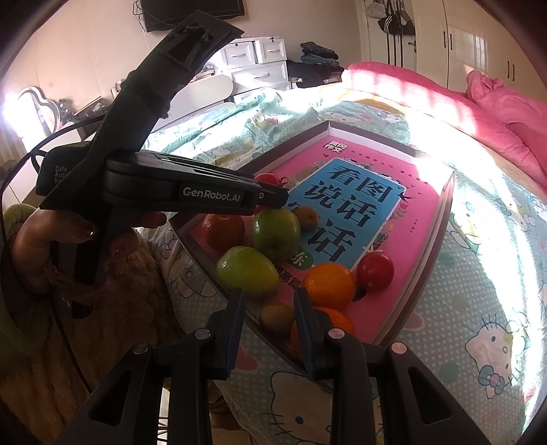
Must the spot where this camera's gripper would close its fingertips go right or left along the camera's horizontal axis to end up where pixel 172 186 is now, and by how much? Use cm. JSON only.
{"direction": "left", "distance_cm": 4.1}

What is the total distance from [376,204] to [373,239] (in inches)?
1.97

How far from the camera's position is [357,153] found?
276mm

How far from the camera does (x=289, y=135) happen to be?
31.9 centimetres

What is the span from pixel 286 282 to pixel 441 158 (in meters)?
0.371

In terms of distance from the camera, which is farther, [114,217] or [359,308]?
[359,308]

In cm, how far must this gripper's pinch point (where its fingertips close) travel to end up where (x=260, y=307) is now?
3.1

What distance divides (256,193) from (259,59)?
4.900 feet

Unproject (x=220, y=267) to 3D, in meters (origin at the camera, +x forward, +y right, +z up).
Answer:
(0.155, -0.038, -0.021)

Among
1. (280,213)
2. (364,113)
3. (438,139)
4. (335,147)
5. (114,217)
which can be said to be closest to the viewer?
(114,217)

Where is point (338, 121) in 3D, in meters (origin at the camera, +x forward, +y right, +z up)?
(0.376, 0.143, 0.249)

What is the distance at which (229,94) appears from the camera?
1036 millimetres

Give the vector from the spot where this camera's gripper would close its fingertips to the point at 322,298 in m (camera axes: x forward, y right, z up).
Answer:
(0.002, 0.033, -0.002)

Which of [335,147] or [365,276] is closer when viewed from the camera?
[365,276]

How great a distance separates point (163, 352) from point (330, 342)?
0.066 meters

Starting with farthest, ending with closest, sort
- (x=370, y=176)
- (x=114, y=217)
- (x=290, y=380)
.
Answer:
(x=370, y=176) → (x=290, y=380) → (x=114, y=217)

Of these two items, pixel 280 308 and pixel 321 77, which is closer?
pixel 280 308

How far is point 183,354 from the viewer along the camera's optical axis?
0.206 ft

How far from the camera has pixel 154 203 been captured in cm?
7.4

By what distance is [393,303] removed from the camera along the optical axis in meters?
0.142

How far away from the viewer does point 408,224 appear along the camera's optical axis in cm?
18.5

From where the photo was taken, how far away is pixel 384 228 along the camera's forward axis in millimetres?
186

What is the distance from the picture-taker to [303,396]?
119 mm

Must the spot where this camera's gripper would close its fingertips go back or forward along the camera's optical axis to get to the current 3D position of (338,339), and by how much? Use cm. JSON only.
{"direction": "back", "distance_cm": 5.9}

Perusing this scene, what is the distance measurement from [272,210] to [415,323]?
15.5 cm

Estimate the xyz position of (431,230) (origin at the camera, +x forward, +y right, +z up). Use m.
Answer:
(0.174, 0.169, 0.009)

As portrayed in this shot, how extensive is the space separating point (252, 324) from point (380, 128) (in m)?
0.427
